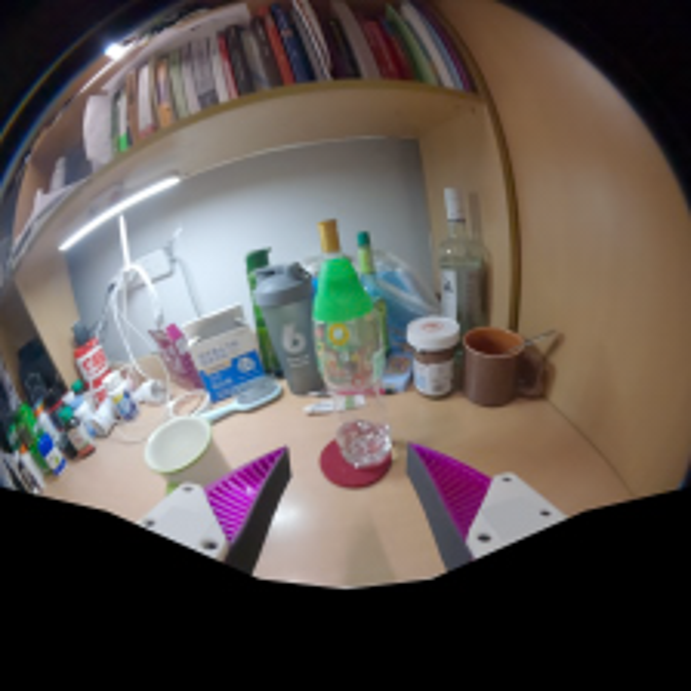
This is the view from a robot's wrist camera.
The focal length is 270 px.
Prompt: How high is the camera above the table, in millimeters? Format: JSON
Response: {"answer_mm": 272}

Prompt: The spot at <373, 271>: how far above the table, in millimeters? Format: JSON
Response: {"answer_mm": 181}

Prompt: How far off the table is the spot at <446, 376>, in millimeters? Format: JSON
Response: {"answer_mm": 41}

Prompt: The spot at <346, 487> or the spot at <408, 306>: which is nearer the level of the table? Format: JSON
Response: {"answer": "spot at <346, 487>"}

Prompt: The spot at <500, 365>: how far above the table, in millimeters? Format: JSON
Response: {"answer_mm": 75}

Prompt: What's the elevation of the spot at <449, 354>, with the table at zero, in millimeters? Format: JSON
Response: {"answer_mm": 77}

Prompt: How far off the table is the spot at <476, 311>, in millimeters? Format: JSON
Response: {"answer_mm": 101}

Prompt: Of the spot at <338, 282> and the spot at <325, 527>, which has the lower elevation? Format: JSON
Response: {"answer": "spot at <325, 527>"}

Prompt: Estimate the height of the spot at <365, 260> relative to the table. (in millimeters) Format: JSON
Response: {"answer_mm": 202}

